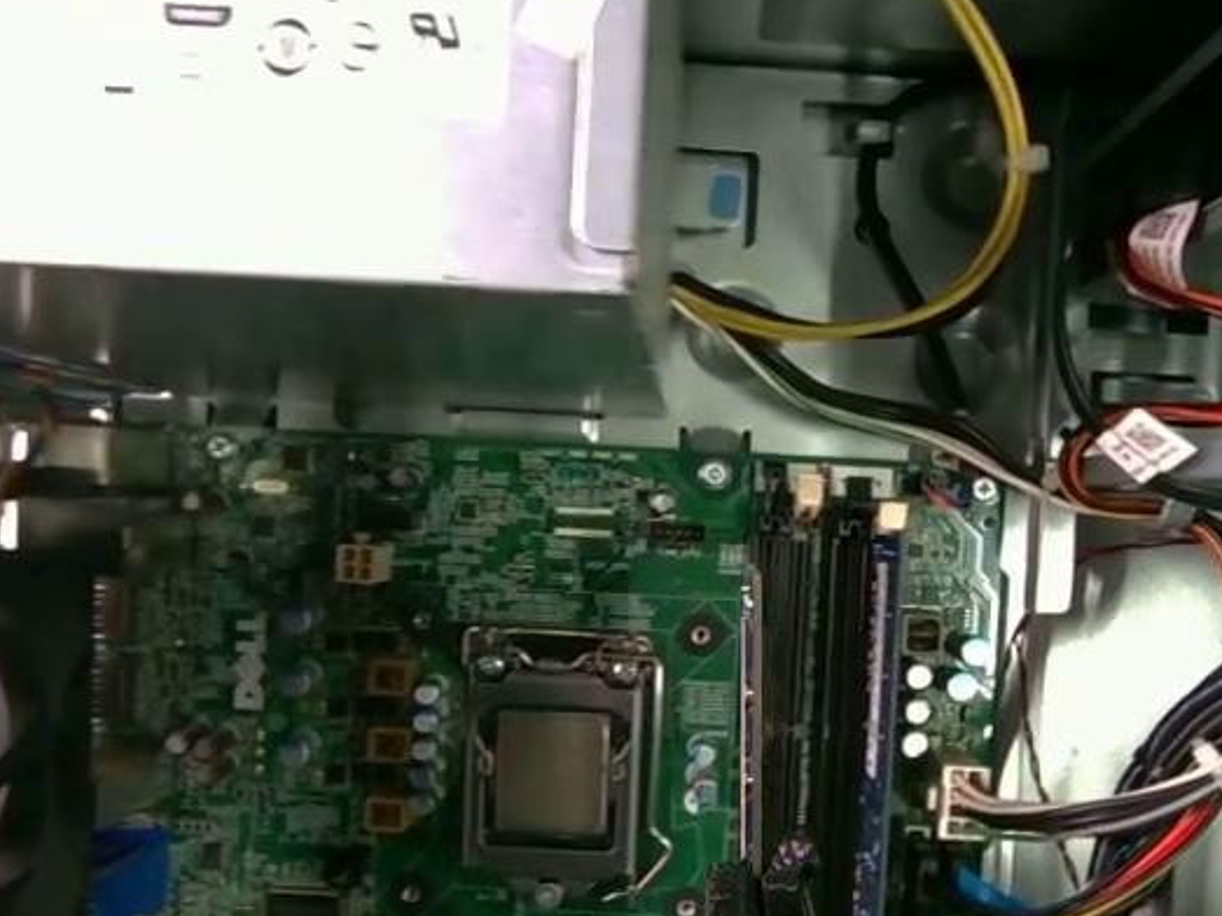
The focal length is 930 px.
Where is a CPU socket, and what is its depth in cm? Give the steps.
Position in the image: (566, 702)
Endpoints: (561, 632), (561, 879)
Size in the image = 879 - 632 = 247 px
Physical size: about 6.6 cm
Distance from the camera = focal length * physical size / size in the image = 930 * 6.6 / 247 = 24.9 cm
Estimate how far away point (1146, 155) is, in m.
0.217
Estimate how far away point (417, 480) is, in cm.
24.7
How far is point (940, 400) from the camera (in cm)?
26.0
